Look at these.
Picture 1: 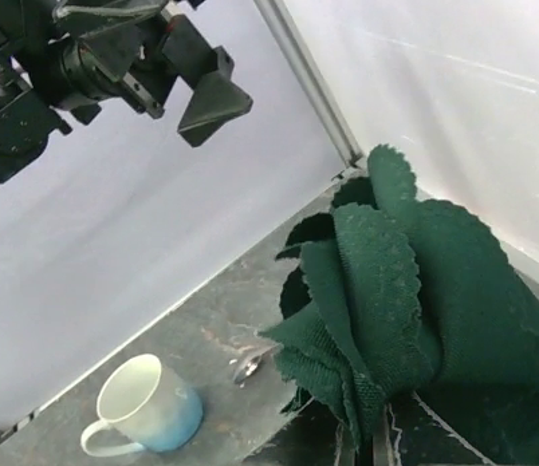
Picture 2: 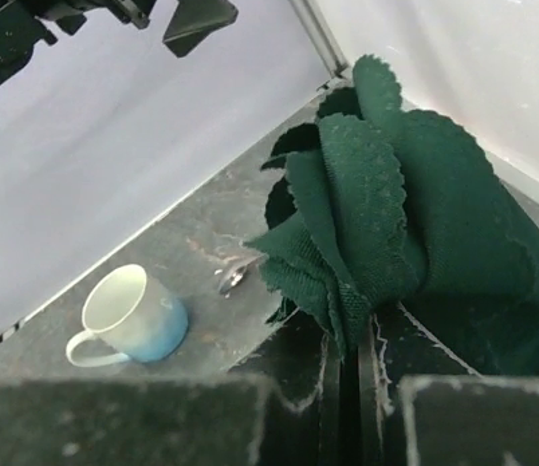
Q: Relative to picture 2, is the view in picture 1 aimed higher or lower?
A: higher
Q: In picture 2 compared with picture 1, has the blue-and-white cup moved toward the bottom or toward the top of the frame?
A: toward the top
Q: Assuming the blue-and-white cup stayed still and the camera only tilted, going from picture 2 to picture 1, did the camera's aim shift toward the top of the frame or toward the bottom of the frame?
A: toward the top of the frame
